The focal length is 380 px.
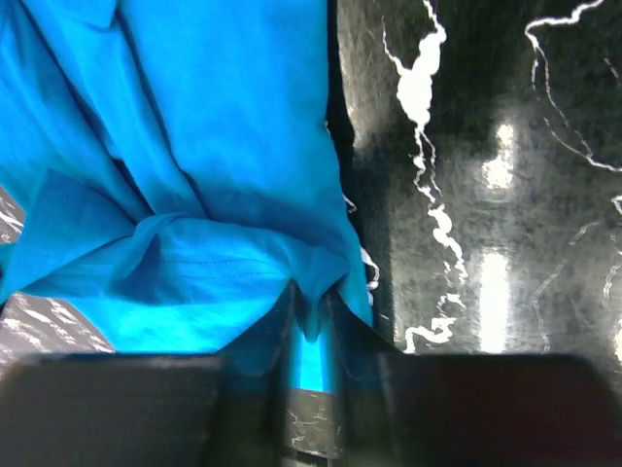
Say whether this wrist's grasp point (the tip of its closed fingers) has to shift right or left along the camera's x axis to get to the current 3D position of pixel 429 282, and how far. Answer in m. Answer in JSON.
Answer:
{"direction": "right", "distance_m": 0.053}

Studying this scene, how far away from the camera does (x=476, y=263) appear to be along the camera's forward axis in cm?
15.5

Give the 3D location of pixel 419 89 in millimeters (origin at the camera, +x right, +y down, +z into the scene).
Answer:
(32, -46, 117)

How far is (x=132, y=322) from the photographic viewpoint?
0.25 metres

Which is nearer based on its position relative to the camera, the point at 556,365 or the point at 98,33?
the point at 556,365

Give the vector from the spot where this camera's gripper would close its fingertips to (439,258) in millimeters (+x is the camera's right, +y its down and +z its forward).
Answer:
(54, -11, 11)

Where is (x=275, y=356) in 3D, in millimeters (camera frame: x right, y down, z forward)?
(-8, 24, 76)

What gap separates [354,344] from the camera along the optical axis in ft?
0.27

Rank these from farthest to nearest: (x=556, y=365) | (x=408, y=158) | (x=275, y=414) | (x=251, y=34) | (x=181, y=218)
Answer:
1. (x=181, y=218)
2. (x=408, y=158)
3. (x=251, y=34)
4. (x=275, y=414)
5. (x=556, y=365)

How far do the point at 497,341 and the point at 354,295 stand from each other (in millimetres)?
75

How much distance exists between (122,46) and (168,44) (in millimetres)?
17

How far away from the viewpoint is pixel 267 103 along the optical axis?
0.12 m

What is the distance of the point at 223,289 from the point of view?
0.17m

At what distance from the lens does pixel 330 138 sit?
0.439ft

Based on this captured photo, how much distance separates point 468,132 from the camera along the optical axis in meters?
0.12

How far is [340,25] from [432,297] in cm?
12.1

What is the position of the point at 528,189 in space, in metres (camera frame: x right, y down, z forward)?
(0.072, -0.016, 0.127)

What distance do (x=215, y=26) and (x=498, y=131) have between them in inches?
3.64

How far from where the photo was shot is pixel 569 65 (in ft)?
0.33

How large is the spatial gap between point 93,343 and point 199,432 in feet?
1.39

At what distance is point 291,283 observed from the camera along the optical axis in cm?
13.6

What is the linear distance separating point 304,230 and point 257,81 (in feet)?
0.19

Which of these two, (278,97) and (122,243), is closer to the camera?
(278,97)

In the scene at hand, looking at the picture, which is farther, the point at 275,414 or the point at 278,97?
the point at 278,97

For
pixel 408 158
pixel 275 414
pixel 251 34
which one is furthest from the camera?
pixel 408 158

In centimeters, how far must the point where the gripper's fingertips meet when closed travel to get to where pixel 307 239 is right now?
1.9

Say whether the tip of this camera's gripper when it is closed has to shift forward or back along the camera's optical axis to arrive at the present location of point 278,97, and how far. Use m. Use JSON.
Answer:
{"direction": "back", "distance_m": 0.028}
